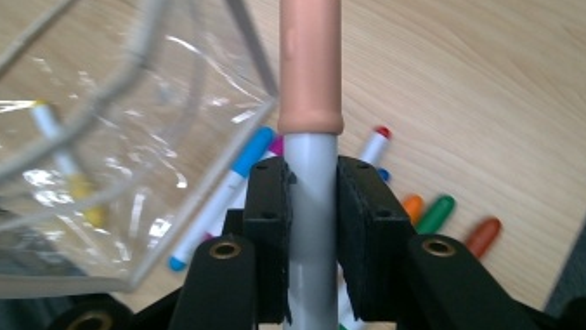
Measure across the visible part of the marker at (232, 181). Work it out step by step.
True size ≈ 13.5 cm
Edges: (171, 269), (270, 128)
Apparent size = √((270 - 171)² + (269 - 128)²) = 172 px
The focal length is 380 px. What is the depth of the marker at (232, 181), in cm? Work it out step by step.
Depth = focal length × true size / apparent size = 380 × 13.5 / 172 = 29.8 cm
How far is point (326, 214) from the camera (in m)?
0.094
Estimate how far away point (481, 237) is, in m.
0.282
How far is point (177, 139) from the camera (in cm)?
33.0
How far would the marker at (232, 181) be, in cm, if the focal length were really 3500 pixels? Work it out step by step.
Depth = focal length × true size / apparent size = 3500 × 13.5 / 172 = 274.7 cm
